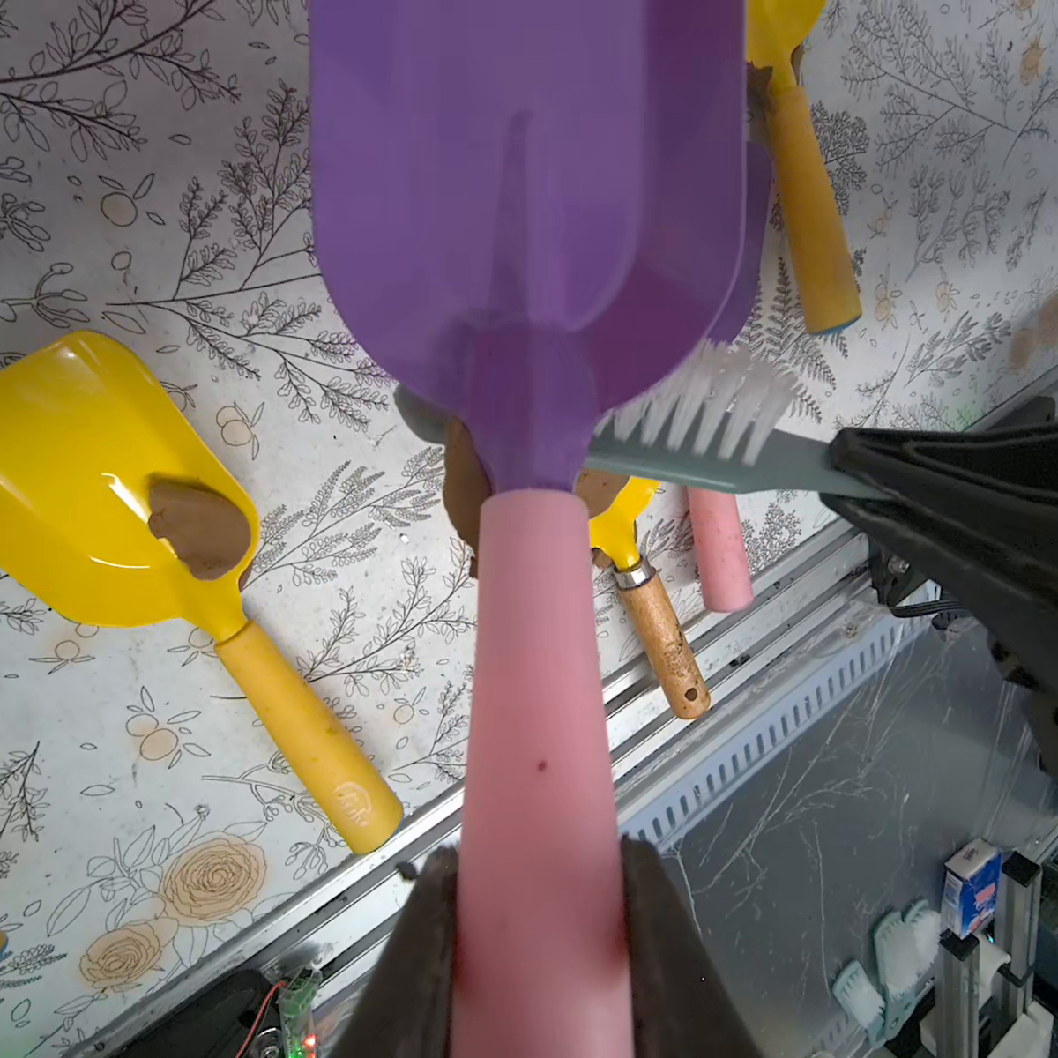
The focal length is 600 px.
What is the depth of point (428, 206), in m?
0.097
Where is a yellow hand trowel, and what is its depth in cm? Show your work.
Location: (644, 597)
Endpoints: (619, 491), (673, 713)
Apparent size = sqrt((673 - 619)^2 + (713 - 491)^2) = 228 px
Real size: about 11.7 cm
Distance = focal length * real size / apparent size = 600 * 11.7 / 228 = 30.8 cm
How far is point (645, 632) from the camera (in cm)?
30.3
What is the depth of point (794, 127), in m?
0.271
